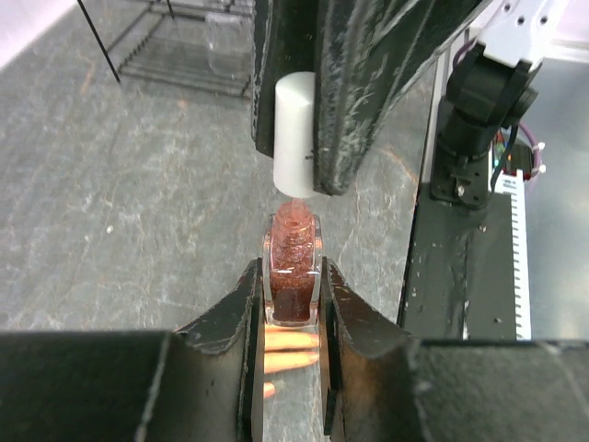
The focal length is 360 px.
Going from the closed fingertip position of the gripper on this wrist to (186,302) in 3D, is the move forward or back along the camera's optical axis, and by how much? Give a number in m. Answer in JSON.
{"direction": "forward", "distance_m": 0.238}

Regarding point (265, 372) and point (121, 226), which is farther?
point (121, 226)

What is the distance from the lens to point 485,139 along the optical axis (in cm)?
44.4

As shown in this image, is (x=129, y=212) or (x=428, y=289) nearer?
(x=428, y=289)

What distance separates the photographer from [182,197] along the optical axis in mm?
460

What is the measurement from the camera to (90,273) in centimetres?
40.5

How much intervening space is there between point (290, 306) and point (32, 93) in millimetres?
655

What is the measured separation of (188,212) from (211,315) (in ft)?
1.225

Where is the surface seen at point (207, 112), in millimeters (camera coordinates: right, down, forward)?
(-139, -165, 543)

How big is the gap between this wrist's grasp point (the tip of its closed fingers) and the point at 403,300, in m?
0.279

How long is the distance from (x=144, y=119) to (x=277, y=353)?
399 millimetres

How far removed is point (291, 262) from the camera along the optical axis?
0.121m

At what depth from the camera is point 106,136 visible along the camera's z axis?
0.518m

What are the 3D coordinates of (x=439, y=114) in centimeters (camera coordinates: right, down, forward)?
(20.6, -15.8, 52.9)

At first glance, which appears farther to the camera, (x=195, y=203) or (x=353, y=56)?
(x=195, y=203)

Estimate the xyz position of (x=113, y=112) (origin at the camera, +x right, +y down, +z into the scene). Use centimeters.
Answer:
(-28.3, -16.6, 54.4)

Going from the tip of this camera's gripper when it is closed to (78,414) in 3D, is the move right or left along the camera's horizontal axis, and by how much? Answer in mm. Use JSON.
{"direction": "left", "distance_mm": 16}

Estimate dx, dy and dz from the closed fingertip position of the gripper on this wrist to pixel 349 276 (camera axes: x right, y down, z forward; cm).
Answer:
(5.7, 4.3, 25.4)

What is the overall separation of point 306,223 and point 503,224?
39.5cm

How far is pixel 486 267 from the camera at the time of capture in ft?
1.330

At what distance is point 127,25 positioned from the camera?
670mm

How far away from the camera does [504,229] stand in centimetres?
43.1

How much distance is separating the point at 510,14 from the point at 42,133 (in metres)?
0.607

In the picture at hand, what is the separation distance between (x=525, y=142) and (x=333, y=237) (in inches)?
12.53

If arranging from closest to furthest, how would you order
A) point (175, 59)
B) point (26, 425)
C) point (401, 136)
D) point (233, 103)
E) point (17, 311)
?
point (26, 425)
point (17, 311)
point (401, 136)
point (233, 103)
point (175, 59)

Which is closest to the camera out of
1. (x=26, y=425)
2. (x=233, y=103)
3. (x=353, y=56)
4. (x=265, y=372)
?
(x=26, y=425)

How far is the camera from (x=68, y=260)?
1.360ft
